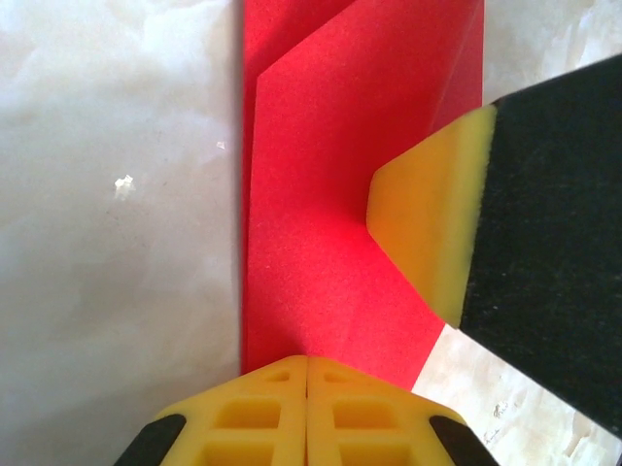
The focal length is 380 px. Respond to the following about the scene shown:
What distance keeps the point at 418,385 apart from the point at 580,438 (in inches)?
6.40

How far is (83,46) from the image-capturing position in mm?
64

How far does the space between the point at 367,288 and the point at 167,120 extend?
2.57 inches

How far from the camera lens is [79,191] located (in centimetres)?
6.5

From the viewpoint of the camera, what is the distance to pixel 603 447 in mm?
236

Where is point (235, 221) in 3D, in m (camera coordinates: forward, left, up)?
(0.082, 0.015, 0.003)

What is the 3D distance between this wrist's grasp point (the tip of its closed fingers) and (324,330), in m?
0.012

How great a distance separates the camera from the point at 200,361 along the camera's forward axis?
80 mm

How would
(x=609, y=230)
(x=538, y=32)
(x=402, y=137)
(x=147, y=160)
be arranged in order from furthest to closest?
(x=538, y=32) → (x=402, y=137) → (x=147, y=160) → (x=609, y=230)

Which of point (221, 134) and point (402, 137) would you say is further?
point (402, 137)

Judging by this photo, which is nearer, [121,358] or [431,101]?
[121,358]

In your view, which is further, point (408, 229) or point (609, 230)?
point (408, 229)

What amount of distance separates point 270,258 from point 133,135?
0.123ft

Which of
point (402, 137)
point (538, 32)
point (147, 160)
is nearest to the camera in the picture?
point (147, 160)

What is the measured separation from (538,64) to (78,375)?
186 millimetres

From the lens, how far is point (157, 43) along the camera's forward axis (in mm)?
70

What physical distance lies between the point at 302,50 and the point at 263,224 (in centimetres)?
4.0

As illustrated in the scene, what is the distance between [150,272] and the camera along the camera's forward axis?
0.239ft

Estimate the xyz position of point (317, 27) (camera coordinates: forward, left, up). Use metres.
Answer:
(0.088, -0.003, 0.048)

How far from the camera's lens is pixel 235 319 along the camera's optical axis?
8.4 cm

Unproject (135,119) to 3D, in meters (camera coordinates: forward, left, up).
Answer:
(0.069, 0.031, 0.021)

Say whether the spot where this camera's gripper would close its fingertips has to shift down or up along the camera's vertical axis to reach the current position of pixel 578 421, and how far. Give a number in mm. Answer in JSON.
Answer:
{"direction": "down", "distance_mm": 69}

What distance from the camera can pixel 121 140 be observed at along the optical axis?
2.69 inches

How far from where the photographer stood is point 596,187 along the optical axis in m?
0.042

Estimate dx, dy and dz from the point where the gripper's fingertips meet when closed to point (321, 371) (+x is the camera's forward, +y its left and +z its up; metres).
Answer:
(-0.013, -0.003, 0.006)

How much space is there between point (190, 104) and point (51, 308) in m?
0.045

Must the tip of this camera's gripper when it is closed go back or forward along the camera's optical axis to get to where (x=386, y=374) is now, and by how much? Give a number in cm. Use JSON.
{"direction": "forward", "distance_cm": 1.9}
